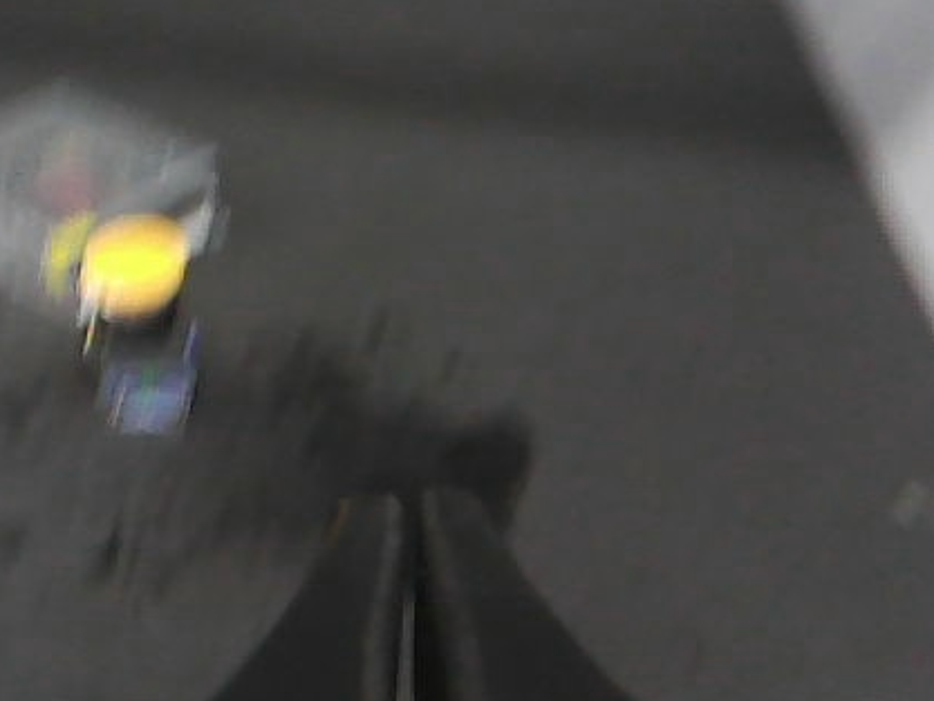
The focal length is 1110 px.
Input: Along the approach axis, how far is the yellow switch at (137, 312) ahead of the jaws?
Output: roughly 11.2 in
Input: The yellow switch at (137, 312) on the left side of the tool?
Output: yes
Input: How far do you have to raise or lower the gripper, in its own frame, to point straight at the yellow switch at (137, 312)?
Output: 3.3 in down
